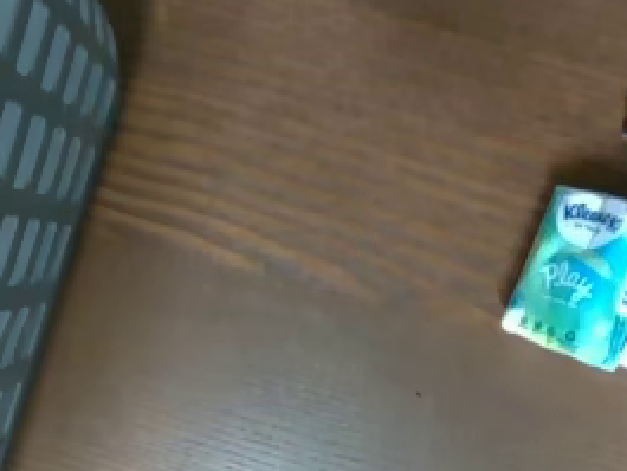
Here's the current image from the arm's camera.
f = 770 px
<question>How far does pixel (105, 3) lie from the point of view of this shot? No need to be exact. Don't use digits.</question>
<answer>Four hundred one millimetres.</answer>
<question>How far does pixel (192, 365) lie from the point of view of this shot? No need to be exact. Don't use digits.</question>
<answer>Three hundred eighty-five millimetres.</answer>
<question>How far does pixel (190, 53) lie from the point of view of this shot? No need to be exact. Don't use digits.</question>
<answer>Three hundred ninety-six millimetres.</answer>
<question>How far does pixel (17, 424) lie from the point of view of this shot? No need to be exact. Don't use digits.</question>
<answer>Three hundred eighty millimetres.</answer>
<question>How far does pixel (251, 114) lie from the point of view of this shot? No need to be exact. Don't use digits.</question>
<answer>Three hundred ninety-two millimetres.</answer>
